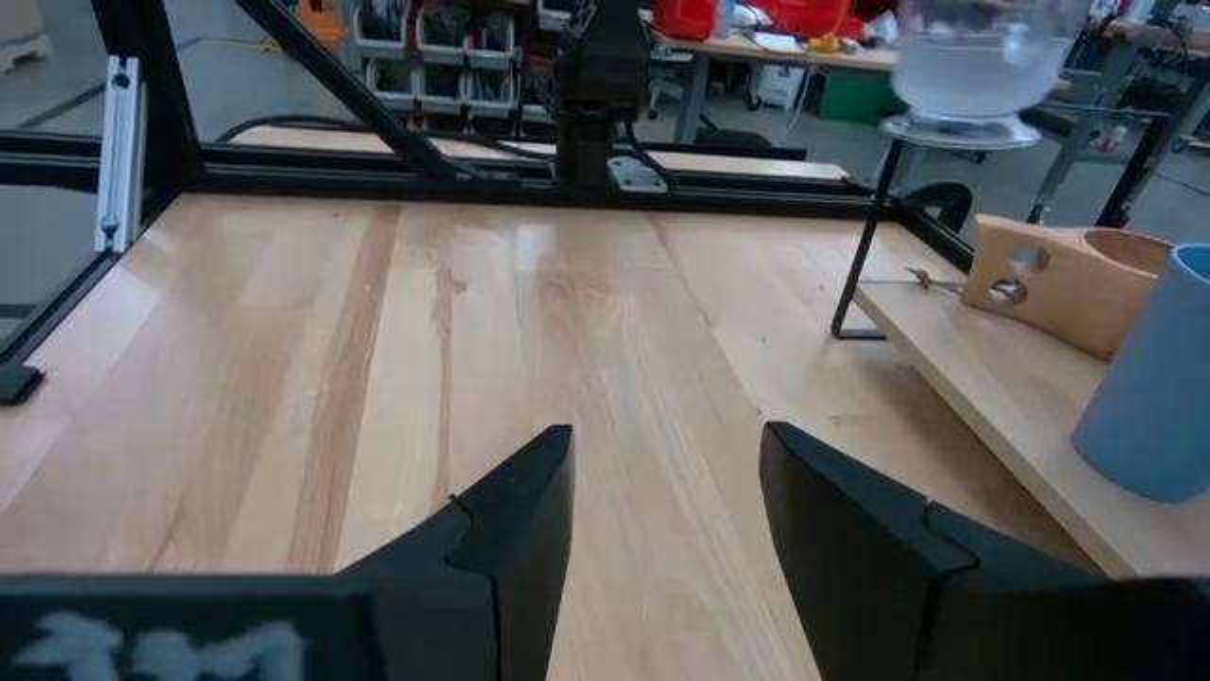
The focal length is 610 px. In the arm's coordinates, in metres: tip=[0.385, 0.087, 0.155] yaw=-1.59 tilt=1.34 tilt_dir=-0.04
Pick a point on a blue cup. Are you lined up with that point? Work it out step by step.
Blue cup: pixel (1140, 437)
Going straight down, the gripper lands: below the picture
Gap right in the picture ≈ 0.252 m
Gap up in the picture ≈ 0.133 m
Picture right, in the arm's axes = (cos(yaw), sin(yaw)) = (cos(-1.59), sin(-1.59)) = (-0.019, -1.000)
Picture up, in the arm's axes = (-sin(yaw), cos(yaw)) = (1.000, -0.019)
Move = gap right × picture right + gap up × picture up = 0.252 × (-0.019, -1.000) + 0.133 × (1.000, -0.019) = (0.128, -0.255) m
New position = tip + move = (0.385, 0.087) + (0.128, -0.255) = (0.513, -0.168) m
Distance to move = √(0.128² + (-0.255)²) = 0.285 m
Lined up (within 0.02 m)? 0.285 ≥ 0.02, so no
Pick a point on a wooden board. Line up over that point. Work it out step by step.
Wooden board: pixel (1010, 377)
Going straight down, the gripper lands: below the picture
Gap right in the picture ≈ 0.248 m
Gap up in the picture ≈ 0.216 m
Picture right, in the arm's axes = (cos(yaw), sin(yaw)) = (cos(-1.59), sin(-1.59)) = (-0.019, -1.000)
Picture up, in the arm's axes = (-sin(yaw), cos(yaw)) = (1.000, -0.019)
Move = gap right × picture right + gap up × picture up = 0.248 × (-0.019, -1.000) + 0.216 × (1.000, -0.019) = (0.211, -0.252) m
New position = tip + move = (0.385, 0.087) + (0.211, -0.252) = (0.596, -0.165) m
Distance to move = √(0.211² + (-0.252)²) = 0.329 m
Lined up already (within 0.02 m)? 0.329 ≥ 0.02, so no
